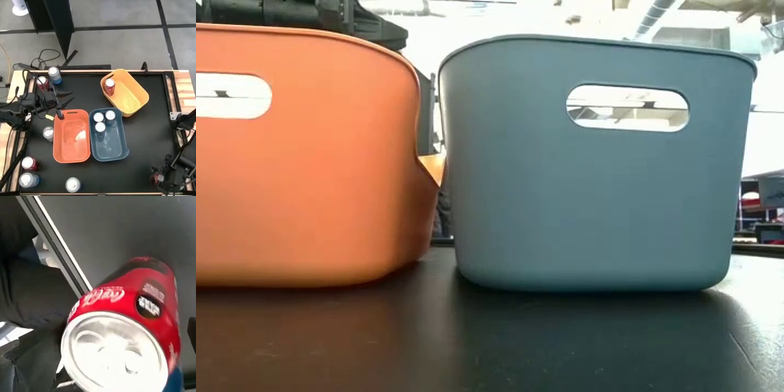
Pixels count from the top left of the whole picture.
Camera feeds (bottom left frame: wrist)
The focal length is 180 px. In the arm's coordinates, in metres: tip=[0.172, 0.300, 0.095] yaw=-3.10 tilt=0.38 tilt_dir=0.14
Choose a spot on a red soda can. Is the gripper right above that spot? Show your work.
Red soda can: pixel (124, 331)
Going straight down, the gripper lands at: (127, 324)
Error right in the image ~ 0.006 m
Error up in the image ~ 0.014 m, ignoring height (the point only appears below the landing spot because of the viewpoint)
Image right, in the arm's axes = (cos(yaw), sin(yaw)) = (cos(-3.10), sin(-3.10)) = (-0.999, -0.042)
Image up, in the arm's axes = (-sin(yaw), cos(yaw)) = (0.042, -0.999)
Move = error right * image right + error up * image up = 0.006 * (-0.999, -0.042) + 0.014 * (0.042, -0.999) = (-0.005, -0.014) m
Target = tip + move = (0.172, 0.300) + (-0.005, -0.014) = (0.167, 0.286) m
Length of the move = sqrt((-0.005)**2 + (-0.014)**2) = 0.015 m
Lined up (within 0.02 m)? 0.015 < 0.02, so yes
